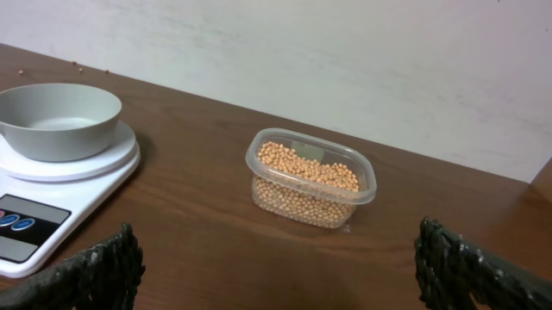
<question>Is the camera closer to point x=189, y=196 than to point x=526, y=49?</question>
<answer>Yes</answer>
<question>How far does point x=146, y=209 lie from the point of view of this shot? I need it in meters. No need to be exact.</question>
<answer>0.31 m</answer>
<question>Give me the range from the camera to point x=372, y=52. I need it in meters. No need to be exact.</question>
<answer>0.54 m</answer>
<question>From the camera, how far is point x=360, y=122? I need it in meters. No need to be exact.</question>
<answer>0.61 m</answer>
<question>Please report how much more distance separates the camera from point x=463, y=226 than from point x=310, y=242. I need it in meters. No need to be exact.</question>
<answer>0.09 m</answer>
